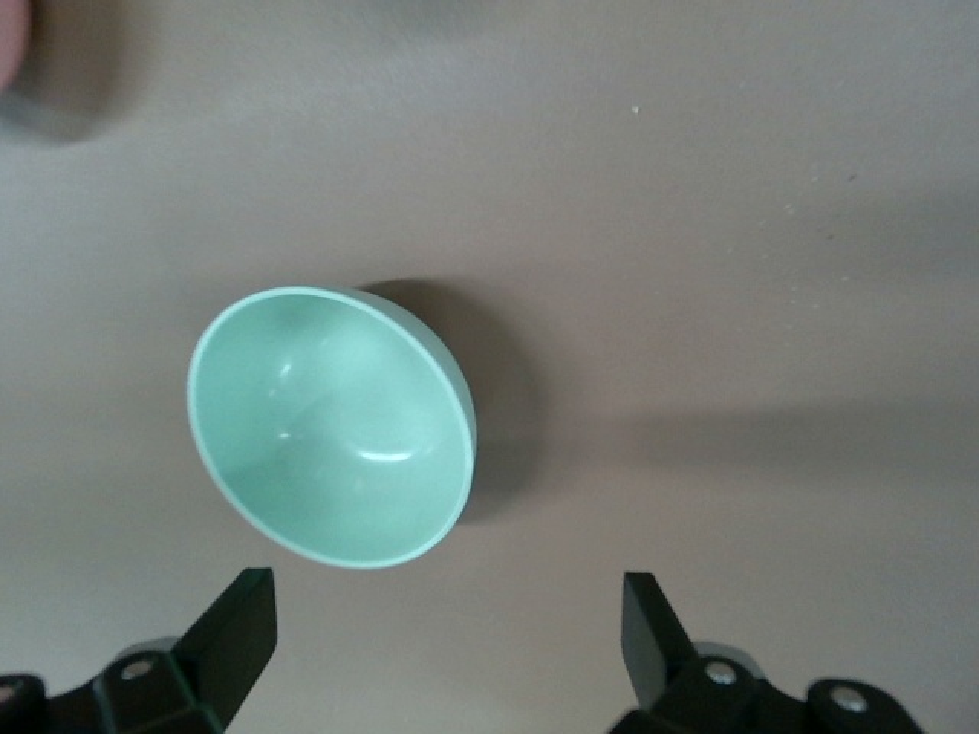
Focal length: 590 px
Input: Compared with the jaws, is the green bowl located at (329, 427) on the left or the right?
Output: left
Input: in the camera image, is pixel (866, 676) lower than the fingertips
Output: yes
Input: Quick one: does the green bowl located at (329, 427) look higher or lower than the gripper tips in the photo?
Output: higher
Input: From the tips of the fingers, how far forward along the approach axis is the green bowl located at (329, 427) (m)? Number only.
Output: 0.156
